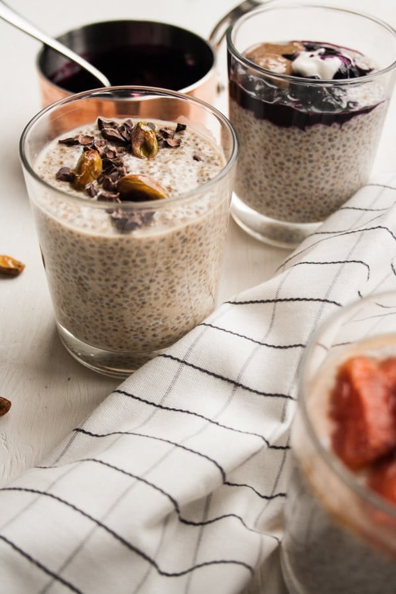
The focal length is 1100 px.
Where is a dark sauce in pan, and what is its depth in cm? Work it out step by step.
Pixel: (135, 68)
Endpoints: (48, 76), (209, 65)
Apparent span = sqrt((209 - 48)^2 + (76 - 65)^2) = 161 px
True span: about 8.1 cm
Distance = focal length * true span / apparent span = 1100 * 8.1 / 161 = 55.3 cm
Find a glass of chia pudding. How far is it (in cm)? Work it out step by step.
Pixel: (129, 217)
Endpoints: (123, 375), (133, 86)
Apparent span = sqrt((133 - 123)^2 + (375 - 86)^2) = 289 px
True span: about 11.0 cm
Distance = focal length * true span / apparent span = 1100 * 11.0 / 289 = 41.9 cm
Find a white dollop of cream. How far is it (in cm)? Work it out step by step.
Pixel: (315, 65)
Endpoints: (292, 63), (339, 66)
Apparent span = sqrt((339 - 292)^2 + (66 - 63)^2) = 47 px
True span: about 2.0 cm
Distance = focal length * true span / apparent span = 1100 * 2.0 / 47 = 46.8 cm
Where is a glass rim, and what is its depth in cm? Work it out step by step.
Pixel: (150, 95)
Endpoints: (19, 142), (237, 146)
Apparent span = sqrt((237 - 19)^2 + (146 - 142)^2) = 218 px
True span: about 8.2 cm
Distance = focal length * true span / apparent span = 1100 * 8.2 / 218 = 41.4 cm
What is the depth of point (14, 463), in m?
0.404
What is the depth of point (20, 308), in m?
0.466
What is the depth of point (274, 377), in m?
0.404
